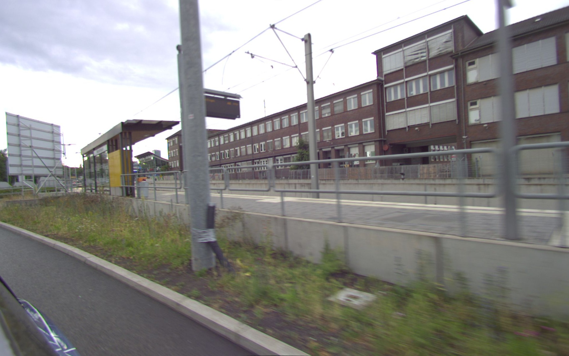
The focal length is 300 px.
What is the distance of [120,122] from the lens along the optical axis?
486 inches

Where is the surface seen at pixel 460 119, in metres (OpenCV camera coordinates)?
(20.81, -6.41, 34.14)

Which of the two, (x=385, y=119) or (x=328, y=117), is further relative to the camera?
(x=328, y=117)

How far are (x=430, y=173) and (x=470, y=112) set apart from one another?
311 inches

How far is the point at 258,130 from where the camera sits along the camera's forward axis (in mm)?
64107

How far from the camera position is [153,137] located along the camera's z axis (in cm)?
1582

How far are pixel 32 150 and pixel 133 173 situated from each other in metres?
6.86

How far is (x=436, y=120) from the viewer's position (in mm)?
35936

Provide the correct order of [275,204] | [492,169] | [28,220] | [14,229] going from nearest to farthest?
[275,204] < [14,229] < [28,220] < [492,169]

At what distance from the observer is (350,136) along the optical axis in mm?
44960

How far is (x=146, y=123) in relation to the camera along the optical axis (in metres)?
12.8

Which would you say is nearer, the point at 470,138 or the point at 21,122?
the point at 21,122

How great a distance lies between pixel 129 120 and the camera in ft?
39.0

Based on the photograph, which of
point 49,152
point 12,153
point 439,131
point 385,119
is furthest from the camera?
point 385,119

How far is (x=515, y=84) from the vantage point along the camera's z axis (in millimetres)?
2867

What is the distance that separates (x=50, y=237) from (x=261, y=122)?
2247 inches

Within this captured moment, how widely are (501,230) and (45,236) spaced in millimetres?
9730

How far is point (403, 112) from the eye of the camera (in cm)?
3910

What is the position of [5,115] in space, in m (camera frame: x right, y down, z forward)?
(-13.25, -2.88, 14.26)

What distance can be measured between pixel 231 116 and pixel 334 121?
132 ft

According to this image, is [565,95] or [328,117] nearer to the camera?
[565,95]

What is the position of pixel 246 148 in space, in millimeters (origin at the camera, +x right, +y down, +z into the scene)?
(-7764, -6384, 68303)

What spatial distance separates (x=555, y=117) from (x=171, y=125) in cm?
3364
